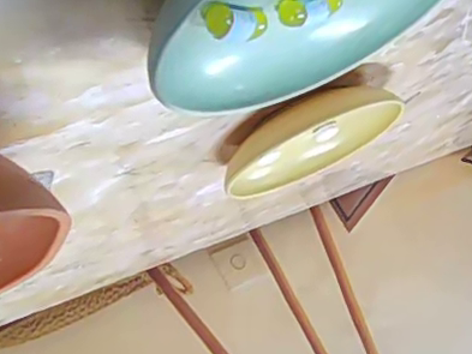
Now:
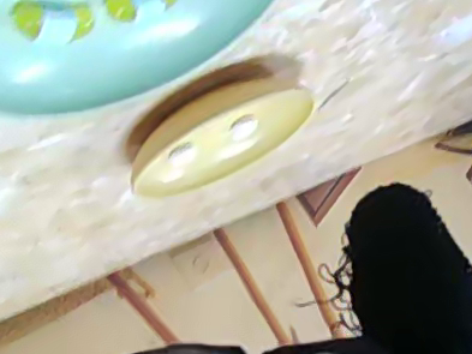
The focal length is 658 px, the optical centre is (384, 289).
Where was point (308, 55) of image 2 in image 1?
[399, 66]
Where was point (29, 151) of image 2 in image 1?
[147, 144]
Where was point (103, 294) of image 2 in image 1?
[143, 289]
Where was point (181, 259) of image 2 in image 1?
[219, 258]
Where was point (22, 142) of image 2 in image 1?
[147, 134]
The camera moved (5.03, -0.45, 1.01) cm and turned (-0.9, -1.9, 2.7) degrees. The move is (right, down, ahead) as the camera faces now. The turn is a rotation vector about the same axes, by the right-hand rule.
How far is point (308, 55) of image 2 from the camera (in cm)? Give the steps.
Match in image 1: (399, 66)
Lens distortion: small
With the camera's turn undone = (399, 66) rotated by (0.9, 1.9, -2.7) degrees = (410, 53)
Shift in x = 410 - 308 = 102 px
Pixels from centre = 410 - 384 = 26 px
Depth = (focal length · move right - pixels from centre · move ahead) / shift = (658 · 5.03 - 26 · 1.01) / 102 = (3309.74 - 26.26) / 102 = 3283.48 / 102 = 32.2 cm
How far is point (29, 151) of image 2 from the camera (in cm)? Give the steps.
Match in image 1: (147, 144)
Lens distortion: small
With the camera's turn undone = (147, 144) rotated by (0.9, 1.9, -2.7) degrees = (164, 146)
Shift in x = 164 - 29 = 135 px
Pixels from centre = 164 - 384 = -220 px
Depth = (focal length · move right - pixels from centre · move ahead) / shift = (658 · 5.03 - (-220) · 1.01) / 135 = (3309.74 - (-222.2)) / 135 = 3531.94 / 135 = 26.2 cm
